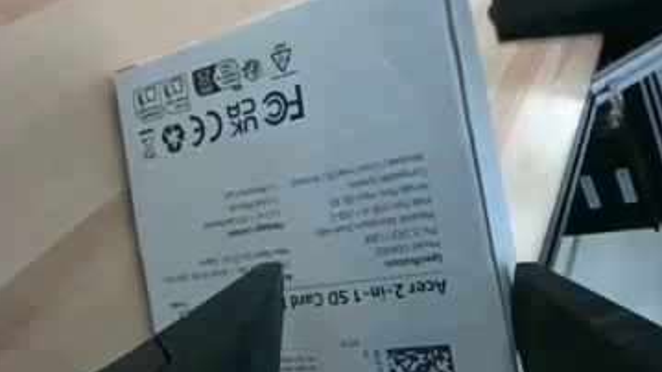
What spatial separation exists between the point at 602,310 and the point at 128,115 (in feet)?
0.344

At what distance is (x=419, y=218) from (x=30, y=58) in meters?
0.084

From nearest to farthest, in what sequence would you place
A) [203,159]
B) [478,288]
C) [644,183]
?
[478,288], [203,159], [644,183]

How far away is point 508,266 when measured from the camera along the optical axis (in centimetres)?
10.3

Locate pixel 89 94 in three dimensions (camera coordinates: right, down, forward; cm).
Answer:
(-5.2, -2.0, 13.0)

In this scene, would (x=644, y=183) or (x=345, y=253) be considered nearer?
(x=345, y=253)

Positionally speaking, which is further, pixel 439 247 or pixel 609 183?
pixel 609 183

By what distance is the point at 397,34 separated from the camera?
10.7cm

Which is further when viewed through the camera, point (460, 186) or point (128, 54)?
point (128, 54)

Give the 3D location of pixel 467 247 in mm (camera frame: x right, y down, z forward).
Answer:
(23, 11, 102)

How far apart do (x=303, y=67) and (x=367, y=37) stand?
1.4 centimetres

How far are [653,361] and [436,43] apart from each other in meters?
0.061

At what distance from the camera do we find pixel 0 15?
0.118m

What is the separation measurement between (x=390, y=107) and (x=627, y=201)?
679 mm

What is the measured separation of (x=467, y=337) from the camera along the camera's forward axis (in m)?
0.102

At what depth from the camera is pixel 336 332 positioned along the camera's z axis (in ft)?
0.373

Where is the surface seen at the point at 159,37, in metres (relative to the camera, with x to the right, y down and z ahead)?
(-0.042, -0.037, 0.148)

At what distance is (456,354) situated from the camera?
0.338 feet

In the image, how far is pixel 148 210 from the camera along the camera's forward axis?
133 mm

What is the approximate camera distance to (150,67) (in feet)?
0.438

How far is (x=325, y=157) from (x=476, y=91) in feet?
0.100

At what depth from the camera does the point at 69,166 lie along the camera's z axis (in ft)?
0.408

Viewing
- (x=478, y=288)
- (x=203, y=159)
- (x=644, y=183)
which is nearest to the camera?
(x=478, y=288)
